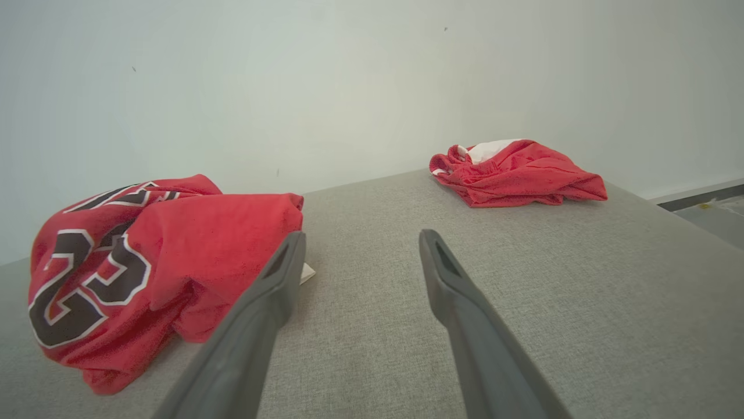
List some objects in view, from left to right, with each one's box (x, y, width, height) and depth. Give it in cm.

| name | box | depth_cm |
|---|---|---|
| red cloth | [28, 175, 275, 219] | 18.1 |
| red cloth | [430, 140, 177, 68] | 29.5 |

